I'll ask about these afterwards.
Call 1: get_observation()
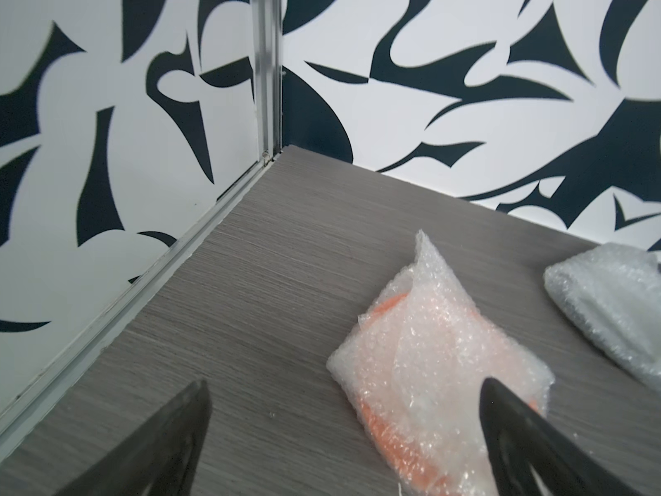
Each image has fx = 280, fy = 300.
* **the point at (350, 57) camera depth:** 407 millimeters.
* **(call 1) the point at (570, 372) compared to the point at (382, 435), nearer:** The point at (382, 435).
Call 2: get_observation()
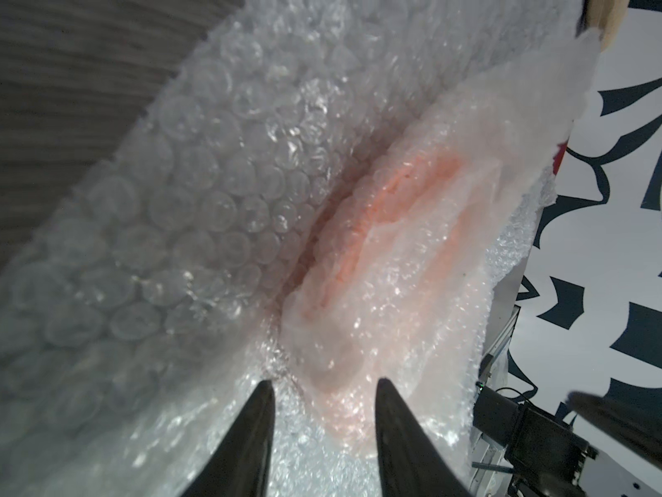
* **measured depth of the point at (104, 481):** 79 millimeters.
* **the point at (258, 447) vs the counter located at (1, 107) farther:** The point at (258, 447).
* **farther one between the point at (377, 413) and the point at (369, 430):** The point at (369, 430).
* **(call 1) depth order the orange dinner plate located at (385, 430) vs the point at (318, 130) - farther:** The point at (318, 130).
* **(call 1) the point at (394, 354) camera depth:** 217 millimeters.
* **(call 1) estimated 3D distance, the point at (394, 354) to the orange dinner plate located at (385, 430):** 49 millimeters.
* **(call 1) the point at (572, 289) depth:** 304 millimeters.
